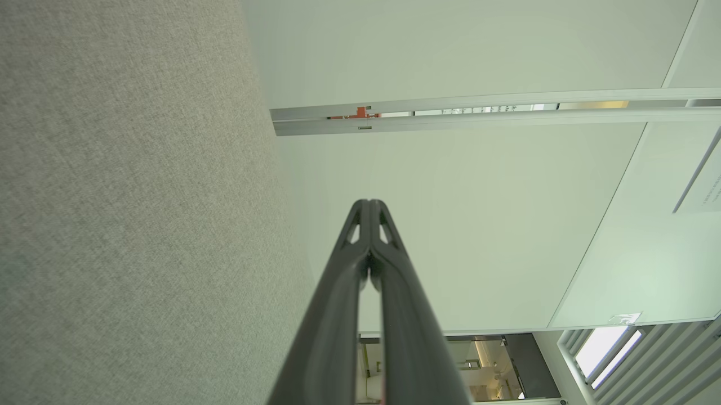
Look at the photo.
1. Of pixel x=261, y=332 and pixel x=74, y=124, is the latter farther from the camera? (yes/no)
no
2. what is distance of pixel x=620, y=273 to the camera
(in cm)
92.4
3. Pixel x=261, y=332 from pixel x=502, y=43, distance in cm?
72.4
